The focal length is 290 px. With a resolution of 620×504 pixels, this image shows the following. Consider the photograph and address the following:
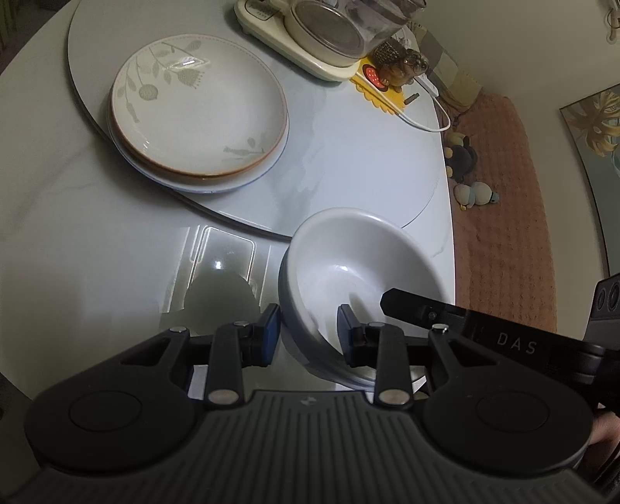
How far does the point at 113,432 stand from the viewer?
40mm

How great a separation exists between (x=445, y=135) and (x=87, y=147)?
1.754 meters

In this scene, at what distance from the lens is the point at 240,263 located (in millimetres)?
314

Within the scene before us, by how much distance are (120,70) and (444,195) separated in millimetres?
637

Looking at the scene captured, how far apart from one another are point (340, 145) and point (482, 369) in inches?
15.49

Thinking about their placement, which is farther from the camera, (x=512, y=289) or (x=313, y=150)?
(x=512, y=289)

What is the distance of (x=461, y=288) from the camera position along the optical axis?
4.159ft

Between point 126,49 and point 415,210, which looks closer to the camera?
point 126,49

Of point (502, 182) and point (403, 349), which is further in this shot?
point (502, 182)

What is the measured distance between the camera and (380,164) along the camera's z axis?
1.510ft

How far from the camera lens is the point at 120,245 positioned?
0.246 meters

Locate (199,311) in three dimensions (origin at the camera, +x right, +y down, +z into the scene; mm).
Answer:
(-114, 70, 278)

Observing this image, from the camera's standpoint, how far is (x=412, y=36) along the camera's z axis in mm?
821

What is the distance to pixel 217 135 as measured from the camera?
0.280 meters

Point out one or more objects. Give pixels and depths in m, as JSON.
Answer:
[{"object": "pink blanket", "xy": [515, 232], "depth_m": 1.294}]

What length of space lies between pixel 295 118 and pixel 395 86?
1.001 feet

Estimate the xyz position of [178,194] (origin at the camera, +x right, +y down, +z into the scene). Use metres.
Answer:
(-0.134, -0.049, 0.272)

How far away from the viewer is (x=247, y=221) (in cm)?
30.7
